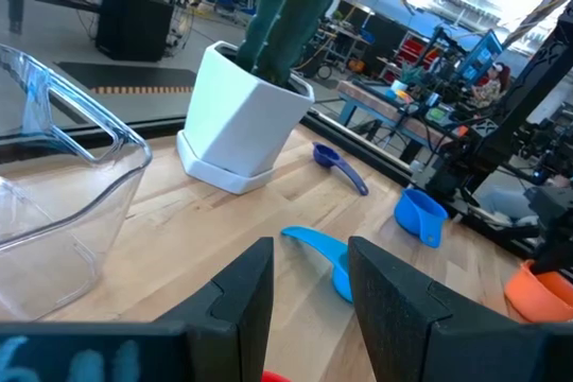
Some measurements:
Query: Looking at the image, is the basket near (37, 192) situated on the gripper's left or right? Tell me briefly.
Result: From the hand's current position, the basket near (37, 192) is to the left.
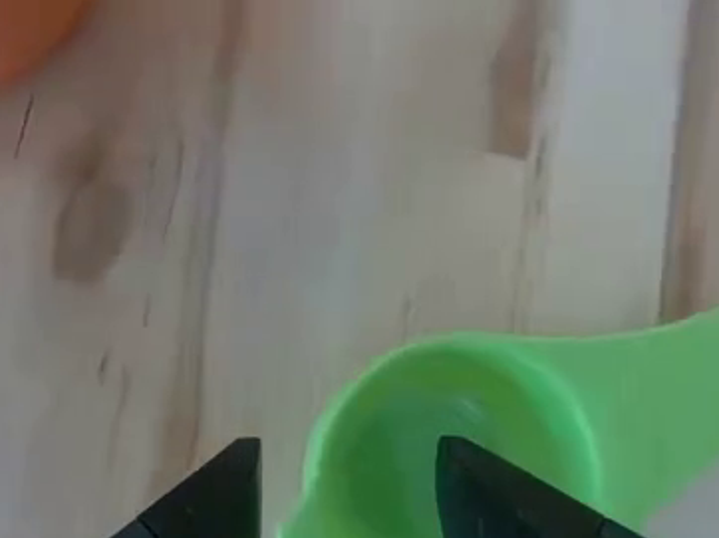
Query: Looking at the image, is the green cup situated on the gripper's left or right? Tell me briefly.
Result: From the hand's current position, the green cup is to the right.
